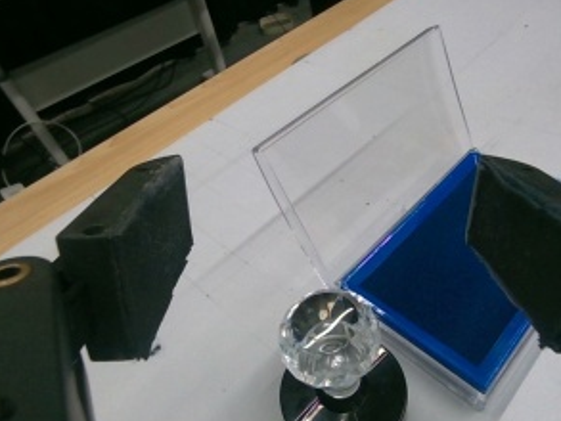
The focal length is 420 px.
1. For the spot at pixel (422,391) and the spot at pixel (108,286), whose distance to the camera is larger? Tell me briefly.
The spot at pixel (422,391) is deeper.
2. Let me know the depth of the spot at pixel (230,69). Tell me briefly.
Close to 485 mm.
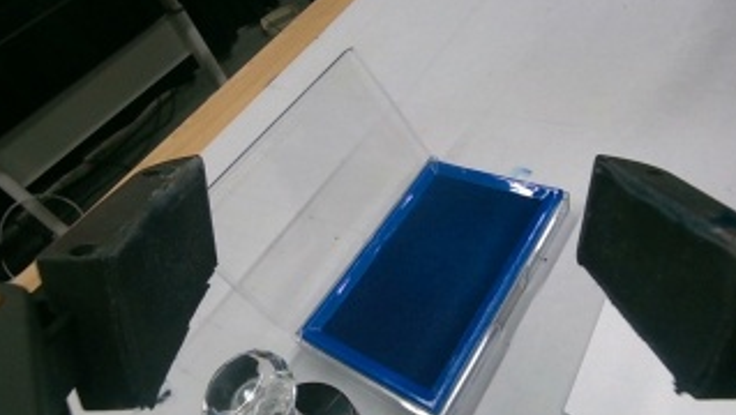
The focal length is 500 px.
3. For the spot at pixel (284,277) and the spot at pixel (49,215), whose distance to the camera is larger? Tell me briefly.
The spot at pixel (49,215) is deeper.
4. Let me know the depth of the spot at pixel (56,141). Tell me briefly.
Close to 1537 mm.
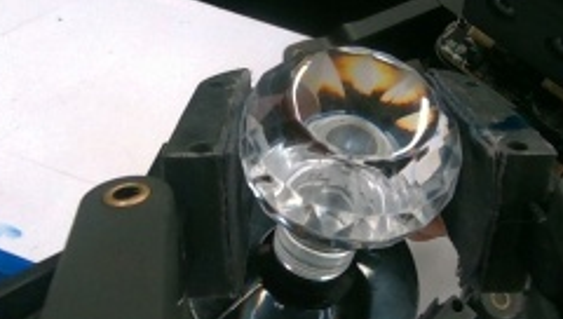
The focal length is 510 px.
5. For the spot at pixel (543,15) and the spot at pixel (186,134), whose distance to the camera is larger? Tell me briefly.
The spot at pixel (543,15) is deeper.
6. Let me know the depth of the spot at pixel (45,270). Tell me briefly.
Close to 73 mm.
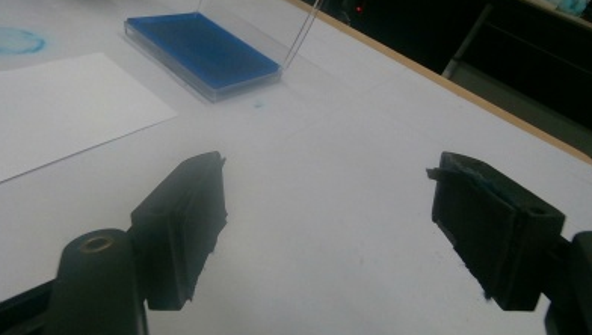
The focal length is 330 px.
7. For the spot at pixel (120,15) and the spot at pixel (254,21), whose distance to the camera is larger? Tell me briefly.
The spot at pixel (254,21) is deeper.
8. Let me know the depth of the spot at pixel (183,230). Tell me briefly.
Close to 69 mm.
